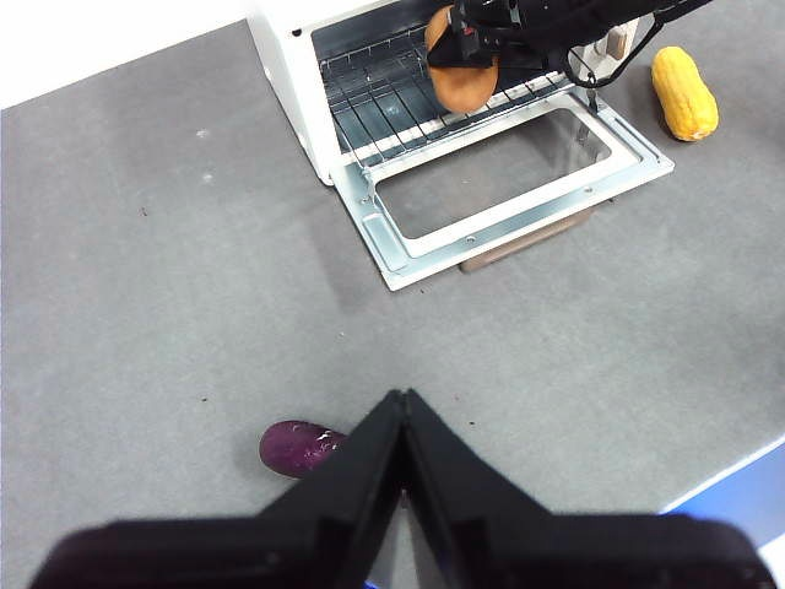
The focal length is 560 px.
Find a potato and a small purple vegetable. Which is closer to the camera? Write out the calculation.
Potato: pixel (460, 74), depth ≈ 51.8 cm
Small purple vegetable: pixel (301, 446), depth ≈ 42.2 cm
Depths: 42.2 < 51.8
Closer to the camera: small purple vegetable
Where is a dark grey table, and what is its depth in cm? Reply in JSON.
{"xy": [172, 284], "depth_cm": 56.0}
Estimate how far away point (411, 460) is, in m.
0.105
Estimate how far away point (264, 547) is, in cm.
5.3
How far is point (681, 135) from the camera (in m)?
0.582
